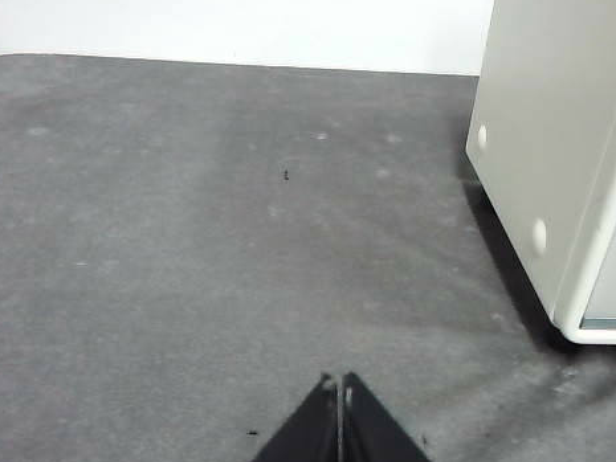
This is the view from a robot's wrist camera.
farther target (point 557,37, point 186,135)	point 186,135
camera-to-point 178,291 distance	0.333 meters
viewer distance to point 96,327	0.307 meters
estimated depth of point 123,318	0.313 meters
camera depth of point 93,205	0.410 meters
